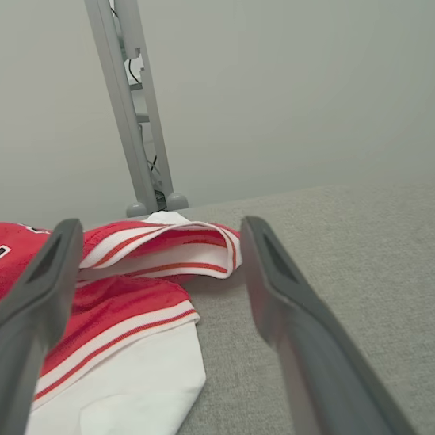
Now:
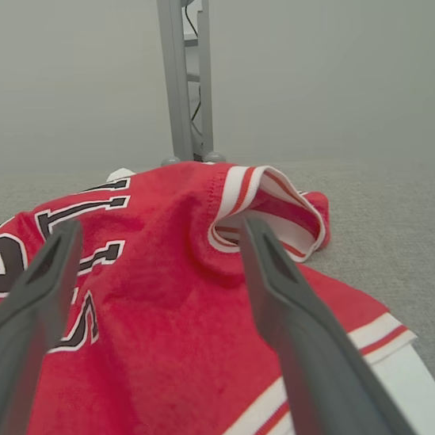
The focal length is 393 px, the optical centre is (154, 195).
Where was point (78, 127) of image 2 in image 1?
[41, 184]
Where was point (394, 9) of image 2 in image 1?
[316, 47]
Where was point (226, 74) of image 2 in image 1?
[174, 120]
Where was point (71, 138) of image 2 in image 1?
[35, 194]
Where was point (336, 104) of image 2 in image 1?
[279, 135]
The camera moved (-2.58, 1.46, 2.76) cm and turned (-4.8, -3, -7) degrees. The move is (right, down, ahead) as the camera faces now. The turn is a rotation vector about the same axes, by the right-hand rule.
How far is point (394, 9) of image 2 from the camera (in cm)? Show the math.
In image 1: (316, 47)
Lens distortion: too large to triangulate
Estimated depth ≈ 52.0 cm
